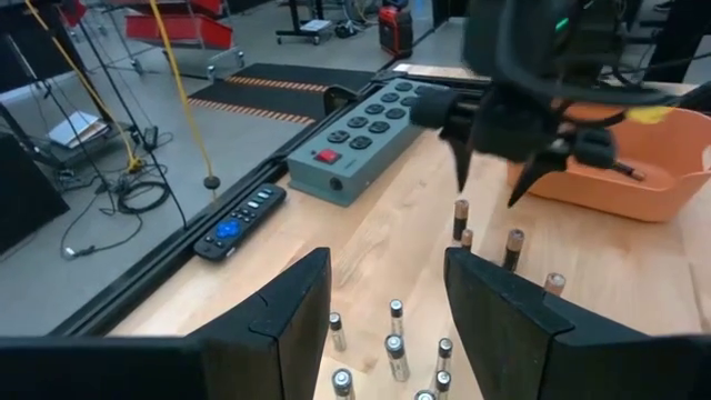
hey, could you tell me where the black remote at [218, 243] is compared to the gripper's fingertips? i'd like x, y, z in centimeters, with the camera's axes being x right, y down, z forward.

(-18.5, 2.9, 33.7)

